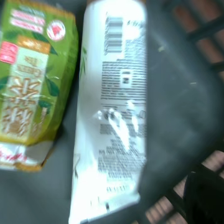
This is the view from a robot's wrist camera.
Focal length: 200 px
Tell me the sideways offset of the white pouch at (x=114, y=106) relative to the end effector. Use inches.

I'd say 0.9 in right.

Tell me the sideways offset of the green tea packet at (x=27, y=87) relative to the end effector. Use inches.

I'd say 1.8 in left.

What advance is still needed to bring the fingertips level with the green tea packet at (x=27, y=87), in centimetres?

Roughly 7.6 cm.

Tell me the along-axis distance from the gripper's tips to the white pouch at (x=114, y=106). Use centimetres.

Approximately 7.6 cm.

